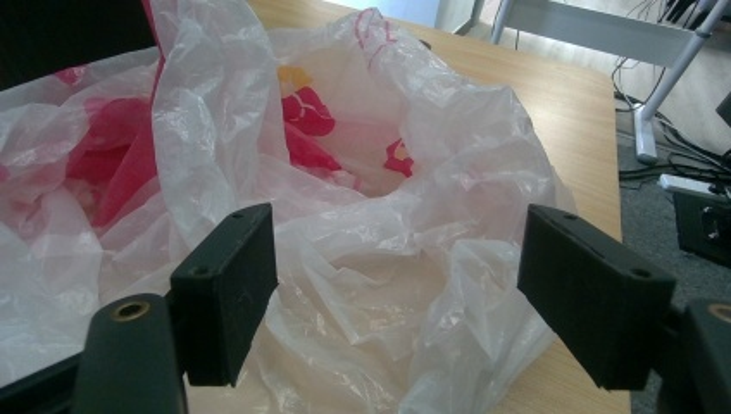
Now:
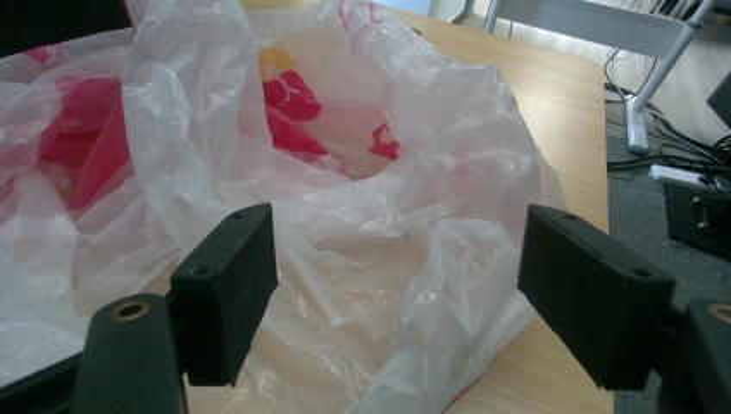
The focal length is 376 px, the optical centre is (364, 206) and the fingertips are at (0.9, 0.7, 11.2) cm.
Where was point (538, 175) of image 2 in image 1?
[555, 195]
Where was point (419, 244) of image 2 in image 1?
[436, 262]
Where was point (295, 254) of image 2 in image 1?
[313, 272]
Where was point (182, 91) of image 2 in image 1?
[209, 116]
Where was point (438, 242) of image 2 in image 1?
[457, 264]
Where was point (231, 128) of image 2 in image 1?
[253, 149]
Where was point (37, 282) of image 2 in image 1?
[66, 300]
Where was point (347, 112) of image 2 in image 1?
[361, 128]
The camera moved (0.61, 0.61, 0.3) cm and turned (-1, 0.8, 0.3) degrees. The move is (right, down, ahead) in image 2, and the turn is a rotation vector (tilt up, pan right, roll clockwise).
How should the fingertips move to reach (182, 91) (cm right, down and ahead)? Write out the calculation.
In image 1: (209, 116)
Lens distortion: small
Corrected for the turn = (209, 116) rotated by (1, -0.8, -0.3) degrees = (202, 109)
Disparity in x = 202 - 182 = 20 px
Pixels from centre = 202 - 364 = -162 px
Depth = (focal length × move right - pixels from centre × move ahead) / disparity = (376 × 0.61 - (-162) × 0.3) / 20 = (229.36 - (-48.6)) / 20 = 277.96 / 20 = 13.9 cm
Right of the camera = (x - centre x) × depth / focal length = (182 - 364) × 13.9 / 376 = -6.7 cm
Down from the camera = (y - centre y) × depth / focal length = (91 - 206) × 13.9 / 376 = -4.3 cm
Offset = (right, down, depth) - fingertips = (-6.7, -4.3, 13.9) - (0.9, 0.7, 11.2) = (-7.6, -5.0, 2.7) cm
Between the fingers? no
